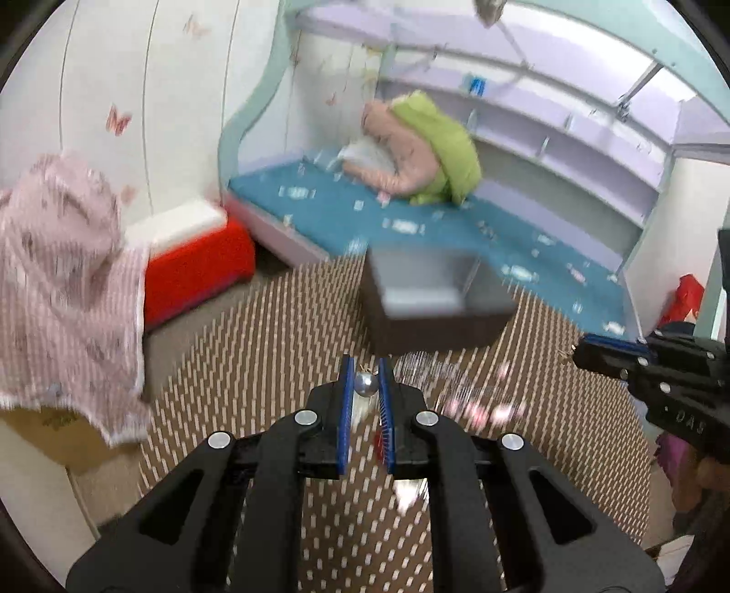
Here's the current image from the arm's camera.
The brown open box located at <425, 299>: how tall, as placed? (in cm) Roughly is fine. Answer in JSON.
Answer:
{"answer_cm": 7}
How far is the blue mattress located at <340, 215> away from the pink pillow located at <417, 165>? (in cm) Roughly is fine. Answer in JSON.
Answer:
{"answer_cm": 46}
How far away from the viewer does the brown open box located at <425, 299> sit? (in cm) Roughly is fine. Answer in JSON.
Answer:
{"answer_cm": 23}
